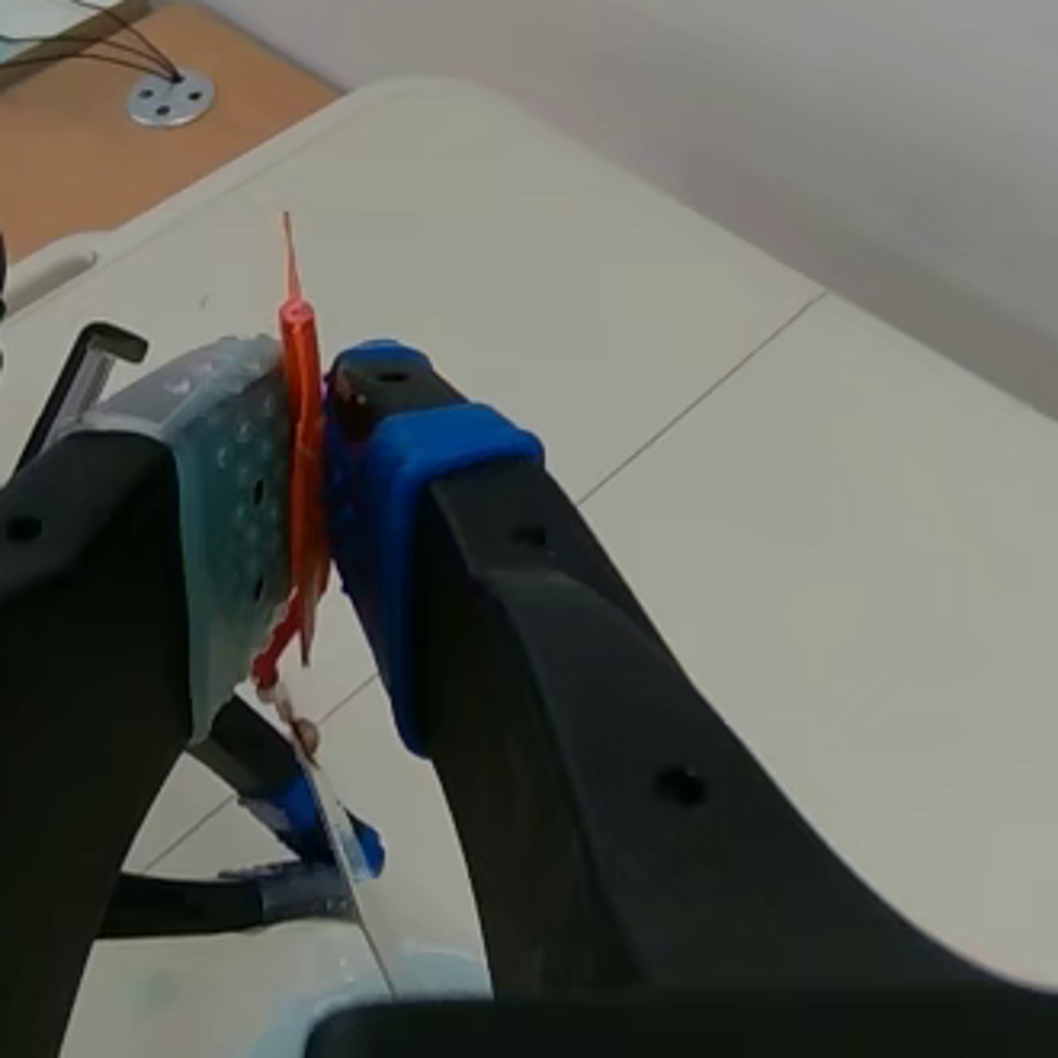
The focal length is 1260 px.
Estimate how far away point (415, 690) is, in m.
0.107
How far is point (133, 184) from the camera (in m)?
0.995
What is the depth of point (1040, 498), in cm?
49.0
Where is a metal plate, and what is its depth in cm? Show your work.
Pixel: (165, 107)
Edges: (129, 99), (213, 99)
Size in pixels = 213 - 129 = 84 px
Physical size ≈ 7.2 cm
Depth = focal length * physical size / size in pixels = 1260 * 7.2 / 84 = 108.0 cm
